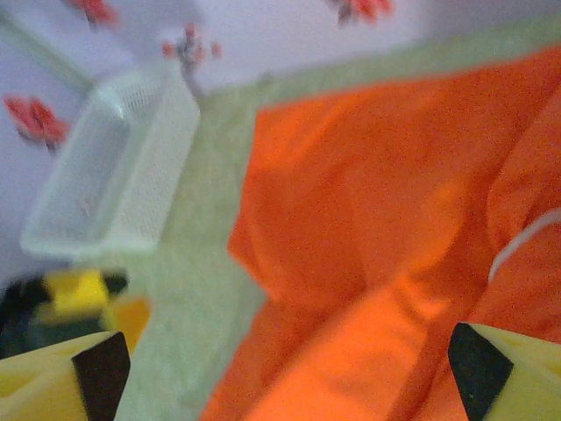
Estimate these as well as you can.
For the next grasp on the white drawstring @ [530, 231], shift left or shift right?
right
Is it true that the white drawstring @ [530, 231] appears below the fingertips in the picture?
no
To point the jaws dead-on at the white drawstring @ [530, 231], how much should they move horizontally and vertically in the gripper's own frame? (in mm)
right by 194; down by 55
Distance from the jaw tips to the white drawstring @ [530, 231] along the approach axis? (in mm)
167
